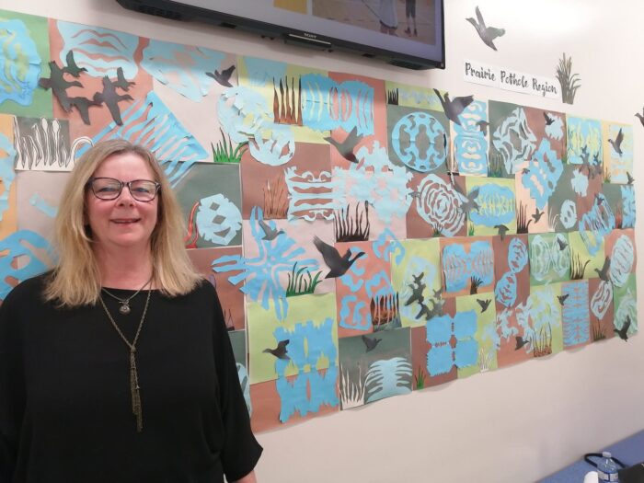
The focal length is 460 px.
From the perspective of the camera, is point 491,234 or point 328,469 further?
point 491,234

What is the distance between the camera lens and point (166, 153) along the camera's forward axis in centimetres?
111

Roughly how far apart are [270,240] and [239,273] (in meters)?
0.12

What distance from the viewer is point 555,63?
1.90 metres

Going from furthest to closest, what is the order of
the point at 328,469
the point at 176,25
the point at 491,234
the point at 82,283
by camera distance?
1. the point at 491,234
2. the point at 328,469
3. the point at 176,25
4. the point at 82,283

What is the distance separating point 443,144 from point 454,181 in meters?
0.13

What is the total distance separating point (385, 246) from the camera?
1.45 meters

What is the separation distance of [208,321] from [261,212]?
0.34 m

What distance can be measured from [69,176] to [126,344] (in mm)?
368

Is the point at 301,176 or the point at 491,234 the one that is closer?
the point at 301,176

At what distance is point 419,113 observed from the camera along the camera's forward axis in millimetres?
1520

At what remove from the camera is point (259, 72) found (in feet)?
4.07

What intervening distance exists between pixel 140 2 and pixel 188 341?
752 mm

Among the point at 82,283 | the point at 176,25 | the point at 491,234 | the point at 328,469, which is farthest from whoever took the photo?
the point at 491,234

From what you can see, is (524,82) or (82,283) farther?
(524,82)

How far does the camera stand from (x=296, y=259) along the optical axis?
129 cm

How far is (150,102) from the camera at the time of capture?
1.10 metres

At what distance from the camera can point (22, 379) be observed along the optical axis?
875 mm

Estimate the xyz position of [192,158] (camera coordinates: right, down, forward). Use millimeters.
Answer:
(-319, -205, 1146)

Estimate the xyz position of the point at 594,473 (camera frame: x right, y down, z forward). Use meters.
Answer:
(0.83, 0.71, 1.41)

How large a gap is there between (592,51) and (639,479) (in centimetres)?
169

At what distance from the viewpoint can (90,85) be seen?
1030 mm

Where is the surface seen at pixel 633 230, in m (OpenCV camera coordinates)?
(1.43, -0.05, 2.13)
